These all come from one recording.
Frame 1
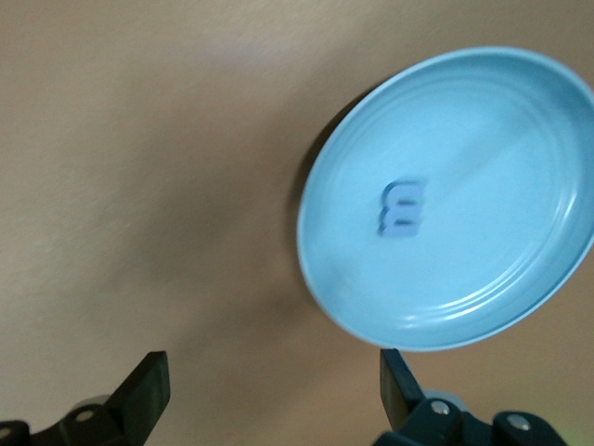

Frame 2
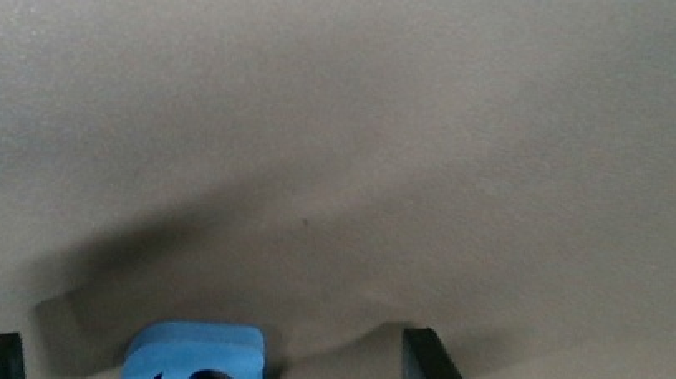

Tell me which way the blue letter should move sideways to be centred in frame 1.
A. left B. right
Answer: A
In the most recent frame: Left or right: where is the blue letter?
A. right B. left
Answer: B
